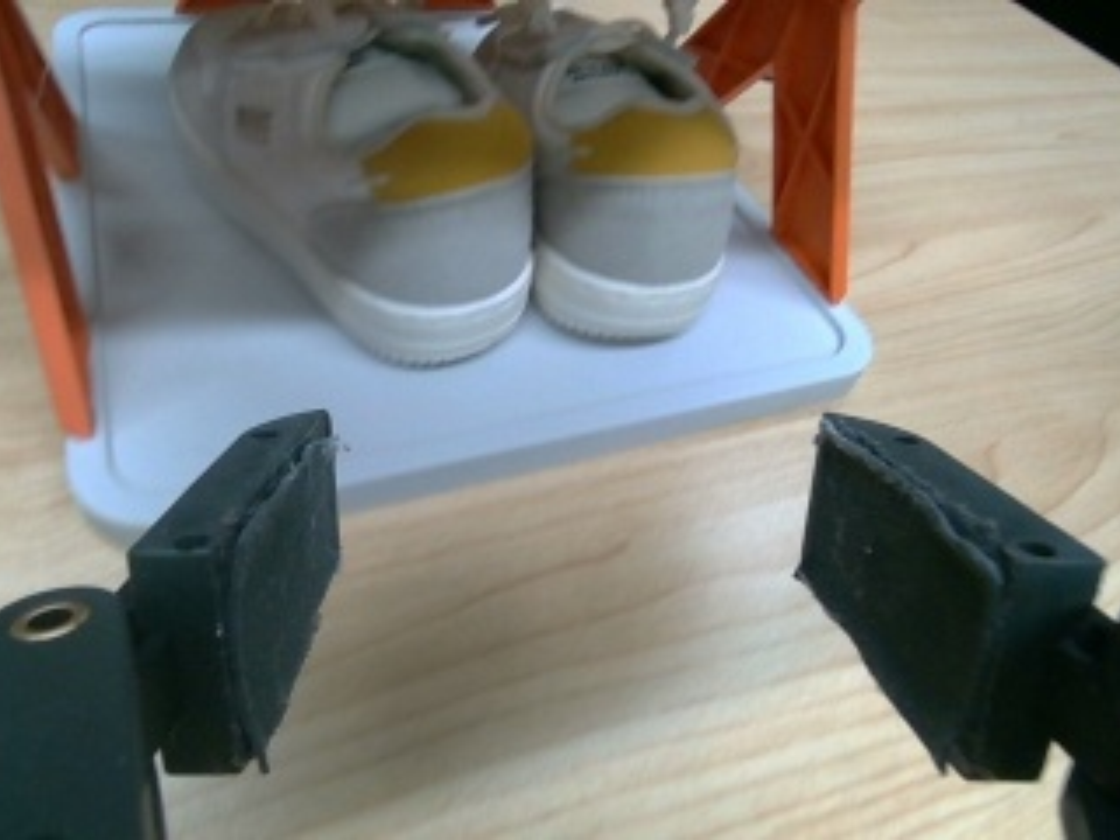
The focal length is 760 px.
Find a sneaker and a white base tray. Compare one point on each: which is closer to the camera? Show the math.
Sneaker: at (355, 131), depth ≈ 18.4 cm
White base tray: at (218, 351), depth ≈ 21.2 cm
Compare the depths: 18.4 < 21.2
Answer: sneaker
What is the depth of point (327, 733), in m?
0.16
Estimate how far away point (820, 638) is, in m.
0.19
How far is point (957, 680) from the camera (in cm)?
7.0
